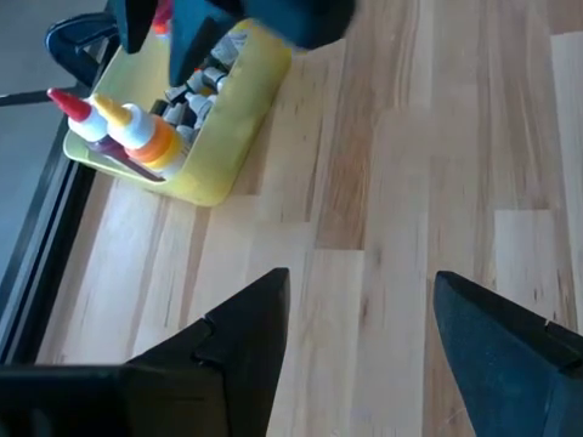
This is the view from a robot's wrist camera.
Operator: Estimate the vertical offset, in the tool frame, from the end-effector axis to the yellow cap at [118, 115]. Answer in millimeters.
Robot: up: 34 millimeters
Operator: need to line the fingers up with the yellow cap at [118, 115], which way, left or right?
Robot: left
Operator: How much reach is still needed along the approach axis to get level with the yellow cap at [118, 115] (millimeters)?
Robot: 160 millimeters
